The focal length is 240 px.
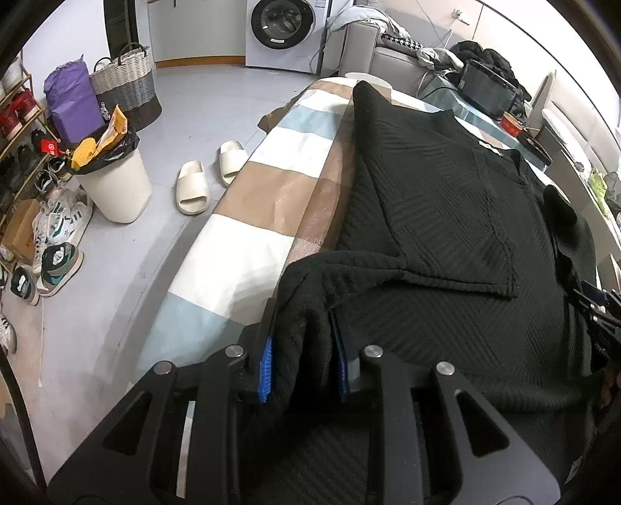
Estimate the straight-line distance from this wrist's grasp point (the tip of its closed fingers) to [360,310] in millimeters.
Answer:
46

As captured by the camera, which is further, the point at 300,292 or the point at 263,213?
the point at 263,213

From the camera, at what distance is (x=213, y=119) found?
1221 mm

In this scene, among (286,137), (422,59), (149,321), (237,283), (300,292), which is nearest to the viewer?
(300,292)

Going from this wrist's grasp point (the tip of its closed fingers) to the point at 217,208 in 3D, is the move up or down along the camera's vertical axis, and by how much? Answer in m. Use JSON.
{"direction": "up", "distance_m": 0.066}

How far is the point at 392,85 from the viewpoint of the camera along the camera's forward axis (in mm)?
1401

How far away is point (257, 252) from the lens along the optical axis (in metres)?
0.176

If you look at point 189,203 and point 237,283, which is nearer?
point 237,283

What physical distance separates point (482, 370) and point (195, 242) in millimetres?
252

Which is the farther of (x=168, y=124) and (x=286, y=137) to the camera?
(x=168, y=124)

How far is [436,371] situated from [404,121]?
1.056 feet

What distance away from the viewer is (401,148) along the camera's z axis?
9.37 inches

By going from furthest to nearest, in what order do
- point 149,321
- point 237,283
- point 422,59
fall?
1. point 422,59
2. point 149,321
3. point 237,283

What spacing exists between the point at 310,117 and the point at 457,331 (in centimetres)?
30.0

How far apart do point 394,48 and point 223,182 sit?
164.2 cm

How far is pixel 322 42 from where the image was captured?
145.9 cm

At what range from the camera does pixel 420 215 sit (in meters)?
0.192

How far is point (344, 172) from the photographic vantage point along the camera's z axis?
0.234m

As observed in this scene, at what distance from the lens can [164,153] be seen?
1026 millimetres

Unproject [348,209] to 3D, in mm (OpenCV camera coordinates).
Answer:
(36, -27, 184)

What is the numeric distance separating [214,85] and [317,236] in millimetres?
1996

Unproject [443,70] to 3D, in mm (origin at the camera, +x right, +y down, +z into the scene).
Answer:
(983, -1220, 1119)

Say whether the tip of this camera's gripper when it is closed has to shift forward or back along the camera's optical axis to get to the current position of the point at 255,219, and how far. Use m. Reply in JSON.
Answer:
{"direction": "forward", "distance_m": 0.062}

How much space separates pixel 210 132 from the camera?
114.8cm

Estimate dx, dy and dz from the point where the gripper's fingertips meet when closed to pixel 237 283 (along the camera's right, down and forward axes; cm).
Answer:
(-4.6, -0.7, 3.1)

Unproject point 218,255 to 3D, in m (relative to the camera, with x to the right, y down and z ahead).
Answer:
(-0.064, 0.009, 0.171)

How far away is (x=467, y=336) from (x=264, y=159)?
24.9 cm
